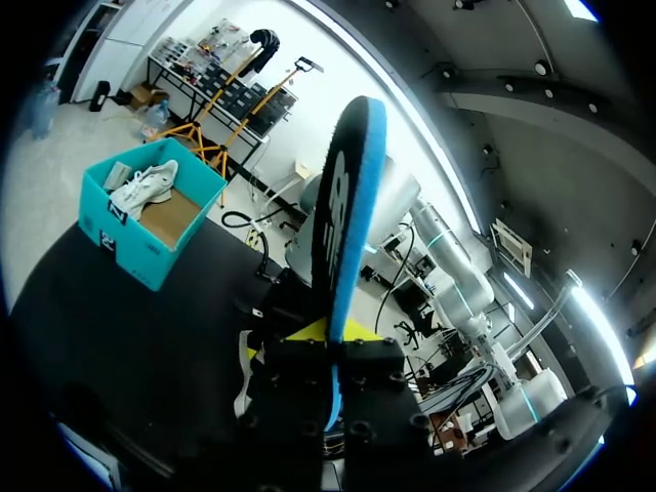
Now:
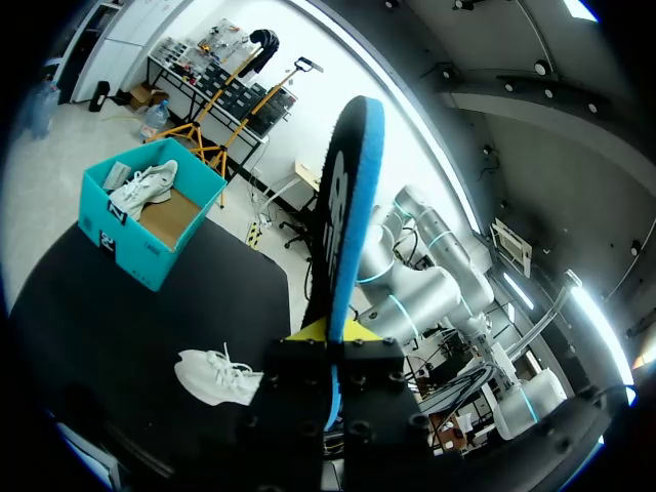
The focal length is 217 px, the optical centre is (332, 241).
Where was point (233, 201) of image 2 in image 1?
[233, 201]
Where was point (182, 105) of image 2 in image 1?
[183, 104]
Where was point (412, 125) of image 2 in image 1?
[412, 125]
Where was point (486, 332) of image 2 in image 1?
[486, 332]
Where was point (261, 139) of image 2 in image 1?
[262, 139]
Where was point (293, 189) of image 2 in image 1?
[293, 188]
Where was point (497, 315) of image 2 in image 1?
[497, 315]
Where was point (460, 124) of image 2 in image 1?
[461, 124]
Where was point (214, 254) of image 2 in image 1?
[215, 254]
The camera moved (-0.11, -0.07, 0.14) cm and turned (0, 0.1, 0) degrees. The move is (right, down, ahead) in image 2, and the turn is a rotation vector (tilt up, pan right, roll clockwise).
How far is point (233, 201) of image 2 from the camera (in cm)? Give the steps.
In image 1: (233, 201)
Lens distortion: too large to triangulate
Estimated depth ≈ 248.5 cm
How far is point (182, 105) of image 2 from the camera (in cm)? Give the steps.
In image 1: (183, 104)
Lens distortion: too large to triangulate
Estimated depth ≈ 227.4 cm
